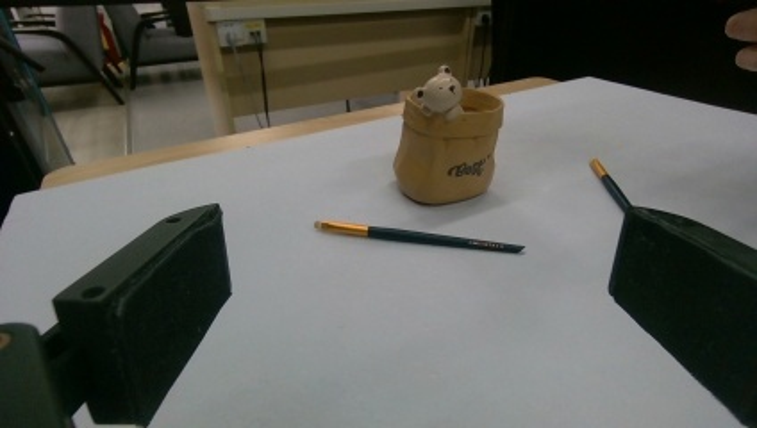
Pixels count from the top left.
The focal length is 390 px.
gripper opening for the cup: 7.3 cm.
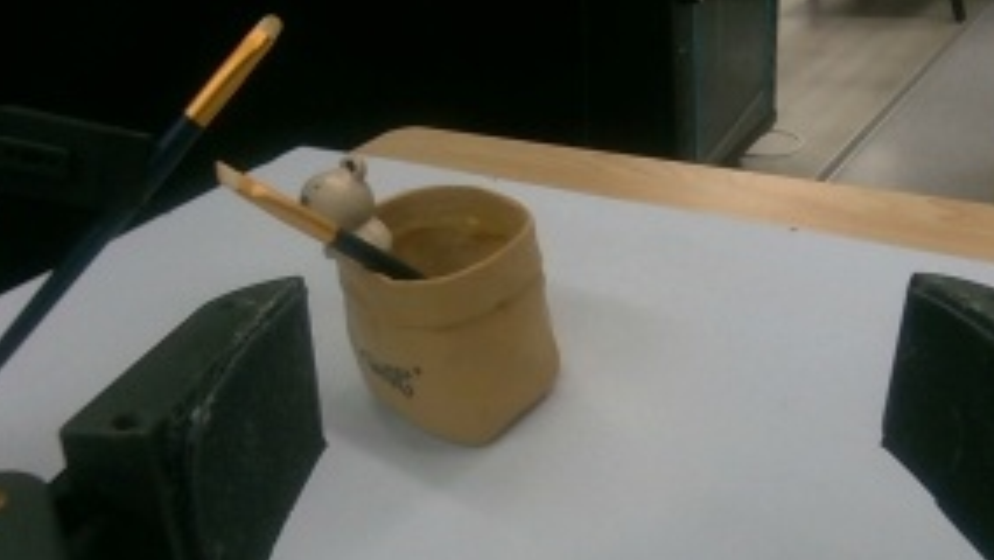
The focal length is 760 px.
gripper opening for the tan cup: 7.3 cm.
